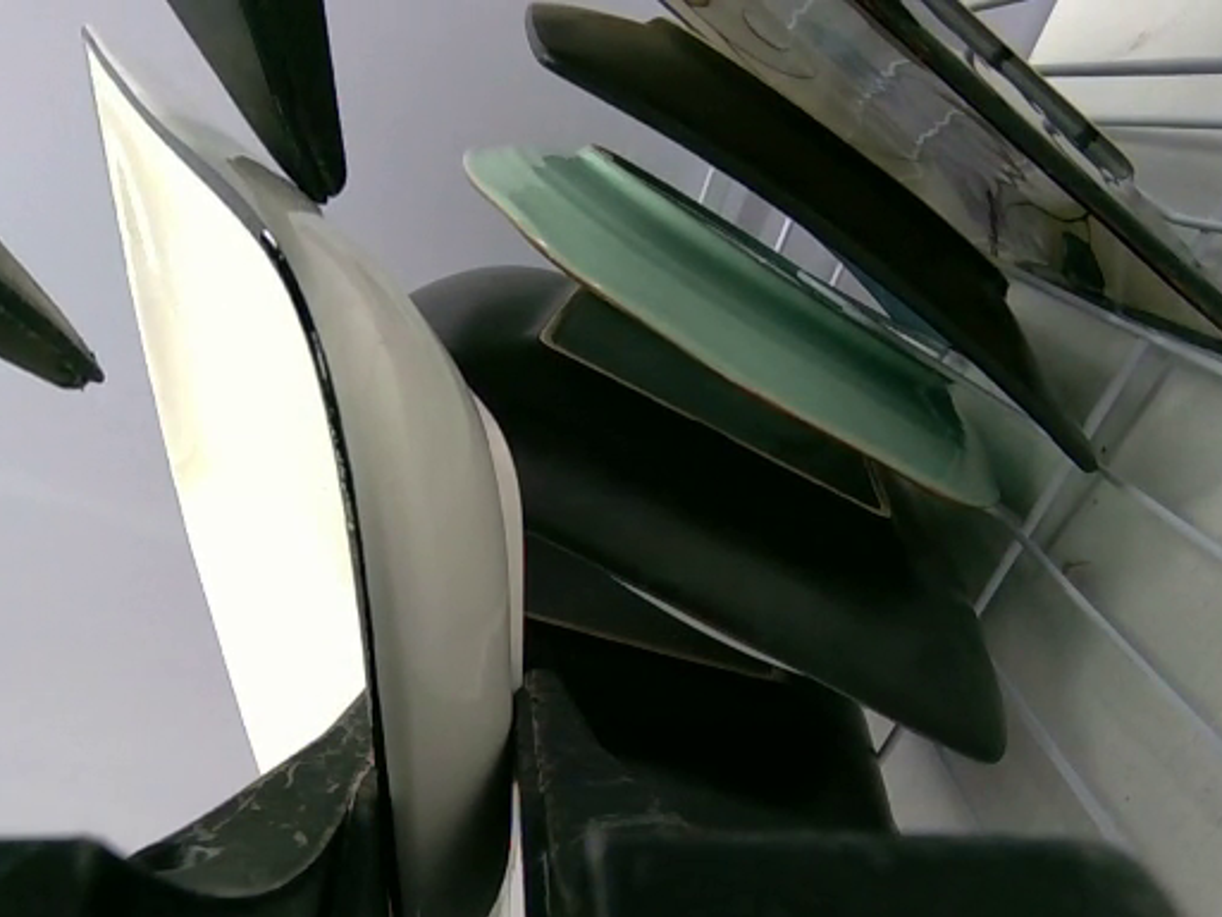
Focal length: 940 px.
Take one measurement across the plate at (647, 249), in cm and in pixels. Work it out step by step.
Actual size ≈ 16.8 cm
Edge pixels: (494, 149), (989, 473)
Apparent size = √((989 - 494)² + (473 - 149)²) = 592 px
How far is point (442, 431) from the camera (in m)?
0.109
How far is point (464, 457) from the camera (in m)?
0.112
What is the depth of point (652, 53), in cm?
20.8
